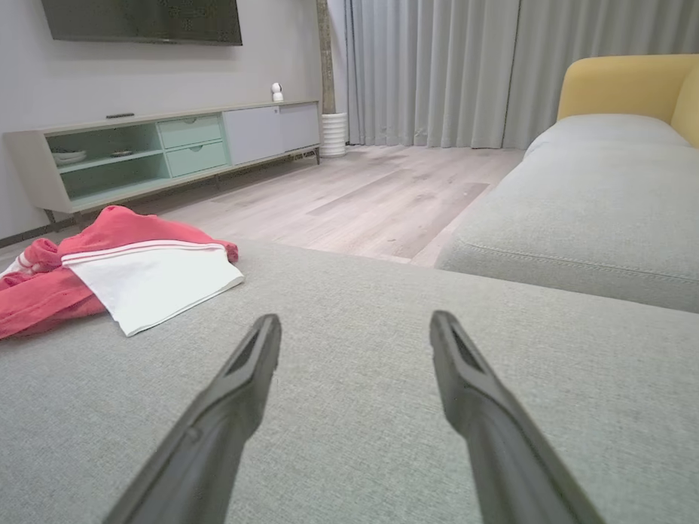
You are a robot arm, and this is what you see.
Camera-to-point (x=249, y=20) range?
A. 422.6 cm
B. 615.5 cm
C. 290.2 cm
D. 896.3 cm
C.
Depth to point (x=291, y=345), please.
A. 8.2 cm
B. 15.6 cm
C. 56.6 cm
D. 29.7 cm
D.
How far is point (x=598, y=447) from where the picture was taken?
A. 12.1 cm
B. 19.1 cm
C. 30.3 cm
B.
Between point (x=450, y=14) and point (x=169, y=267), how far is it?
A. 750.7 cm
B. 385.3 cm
B.
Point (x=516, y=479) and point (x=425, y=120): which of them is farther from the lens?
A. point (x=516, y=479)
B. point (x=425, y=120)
B.
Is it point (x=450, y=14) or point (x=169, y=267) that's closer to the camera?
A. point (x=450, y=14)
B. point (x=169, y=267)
B.
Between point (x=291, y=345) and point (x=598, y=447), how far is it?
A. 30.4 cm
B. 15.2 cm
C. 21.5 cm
C.
